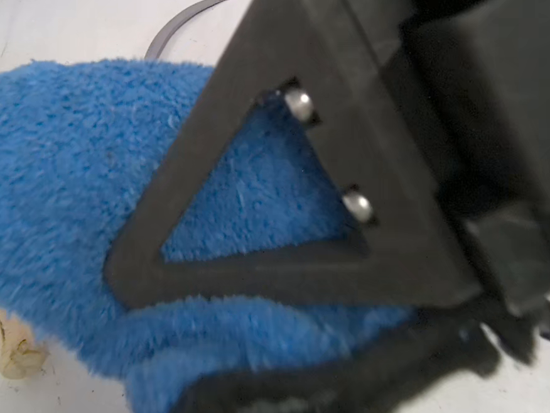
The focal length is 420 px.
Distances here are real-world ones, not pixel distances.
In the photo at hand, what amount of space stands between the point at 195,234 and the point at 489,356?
68 mm

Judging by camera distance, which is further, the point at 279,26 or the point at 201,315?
the point at 201,315

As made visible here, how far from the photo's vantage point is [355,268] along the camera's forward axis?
0.285 ft

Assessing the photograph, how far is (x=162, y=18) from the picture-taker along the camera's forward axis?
0.438 metres

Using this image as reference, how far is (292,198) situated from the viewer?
9.7cm

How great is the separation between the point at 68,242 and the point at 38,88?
37 millimetres

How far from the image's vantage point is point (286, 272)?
0.093m

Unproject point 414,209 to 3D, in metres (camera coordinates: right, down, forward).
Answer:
(0.024, 0.000, 0.077)

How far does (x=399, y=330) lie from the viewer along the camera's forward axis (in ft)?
0.298

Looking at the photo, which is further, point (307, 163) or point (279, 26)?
point (307, 163)

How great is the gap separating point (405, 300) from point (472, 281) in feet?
0.040

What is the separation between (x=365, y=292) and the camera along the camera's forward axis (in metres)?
0.088

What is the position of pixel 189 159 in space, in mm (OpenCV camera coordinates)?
(-18, -9, 88)

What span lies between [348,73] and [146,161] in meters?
0.050

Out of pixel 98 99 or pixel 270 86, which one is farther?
pixel 98 99

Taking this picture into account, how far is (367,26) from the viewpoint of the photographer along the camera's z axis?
0.070 metres

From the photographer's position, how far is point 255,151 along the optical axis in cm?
9.5
